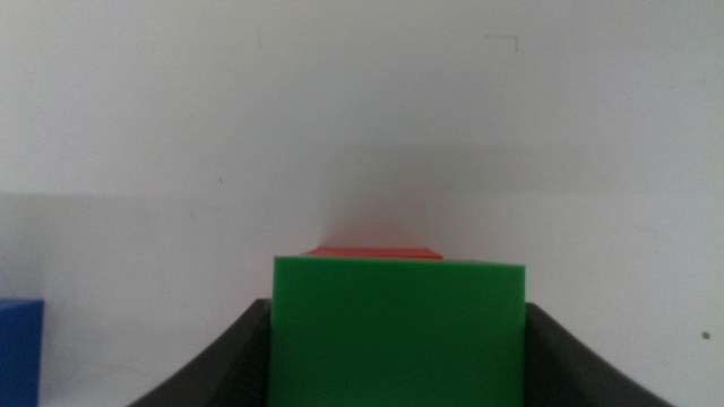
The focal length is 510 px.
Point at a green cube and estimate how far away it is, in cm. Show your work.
Position in the image: (398, 331)
Edges: (272, 331), (523, 331)
Apparent span = 523 - 272 = 251 px
True span: about 5.1 cm
Depth = focal length * true span / apparent span = 510 * 5.1 / 251 = 10.4 cm
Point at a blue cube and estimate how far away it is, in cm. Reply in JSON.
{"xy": [20, 311], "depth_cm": 21.0}
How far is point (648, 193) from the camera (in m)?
0.219
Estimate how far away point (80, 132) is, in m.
0.225
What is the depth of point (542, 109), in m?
0.224
